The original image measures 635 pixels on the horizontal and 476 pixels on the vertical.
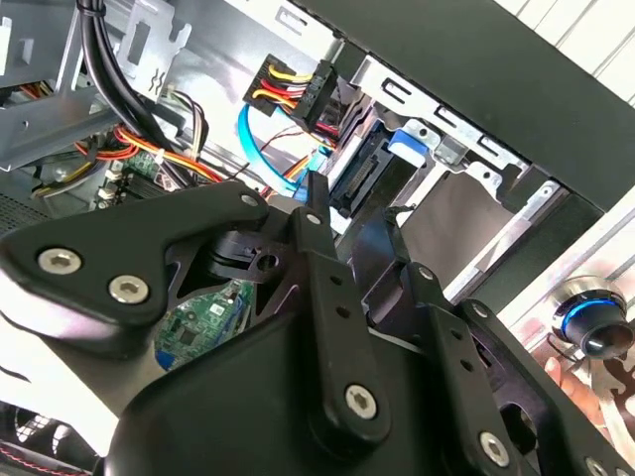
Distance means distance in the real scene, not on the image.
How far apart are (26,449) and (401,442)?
37.8 cm

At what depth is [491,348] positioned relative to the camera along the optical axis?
0.11 meters

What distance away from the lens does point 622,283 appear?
14.03 inches

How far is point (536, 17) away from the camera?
285mm

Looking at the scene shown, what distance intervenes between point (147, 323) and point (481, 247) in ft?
0.55

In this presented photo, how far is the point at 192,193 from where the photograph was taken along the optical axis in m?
0.10

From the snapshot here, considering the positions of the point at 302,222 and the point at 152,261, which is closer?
the point at 152,261

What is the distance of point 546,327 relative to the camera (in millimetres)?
397

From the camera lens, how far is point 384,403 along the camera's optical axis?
0.07 meters

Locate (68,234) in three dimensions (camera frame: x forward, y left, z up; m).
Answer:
(0.070, 0.045, 0.000)

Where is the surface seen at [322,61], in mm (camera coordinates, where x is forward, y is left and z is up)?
(145, -2, 64)

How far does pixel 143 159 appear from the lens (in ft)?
1.10

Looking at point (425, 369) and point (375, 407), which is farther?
point (425, 369)

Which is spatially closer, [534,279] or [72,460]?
[534,279]

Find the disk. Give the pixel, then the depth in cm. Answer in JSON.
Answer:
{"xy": [362, 178], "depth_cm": 18.8}

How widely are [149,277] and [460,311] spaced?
89 mm

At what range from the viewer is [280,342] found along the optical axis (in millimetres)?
76

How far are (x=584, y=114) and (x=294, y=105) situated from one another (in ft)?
0.37
